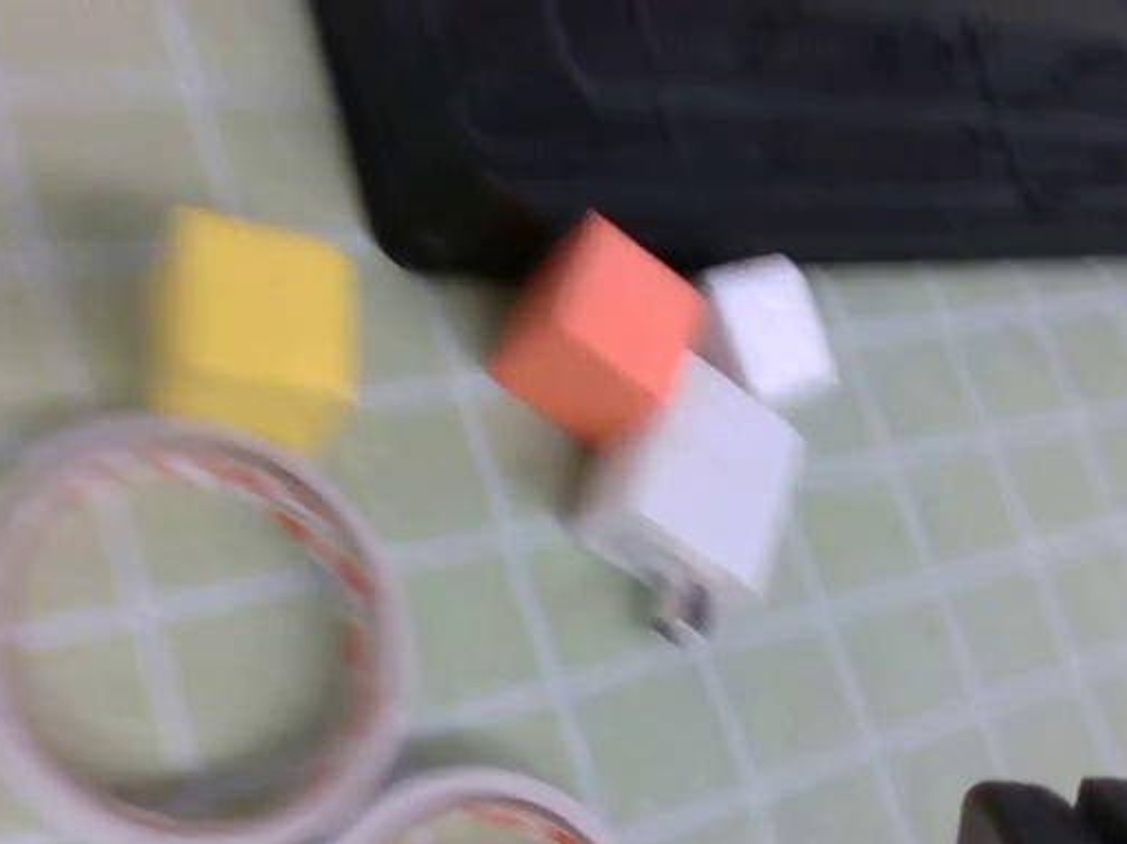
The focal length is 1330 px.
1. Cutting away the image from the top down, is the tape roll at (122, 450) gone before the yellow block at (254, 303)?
no
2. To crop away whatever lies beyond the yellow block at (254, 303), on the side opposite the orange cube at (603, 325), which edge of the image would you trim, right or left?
left
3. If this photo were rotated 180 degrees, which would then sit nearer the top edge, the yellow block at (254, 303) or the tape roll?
the tape roll
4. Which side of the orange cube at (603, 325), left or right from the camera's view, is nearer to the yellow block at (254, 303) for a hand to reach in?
left
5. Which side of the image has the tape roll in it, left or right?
left
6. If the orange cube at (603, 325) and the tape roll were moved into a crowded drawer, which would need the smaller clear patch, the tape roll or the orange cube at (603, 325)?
the orange cube
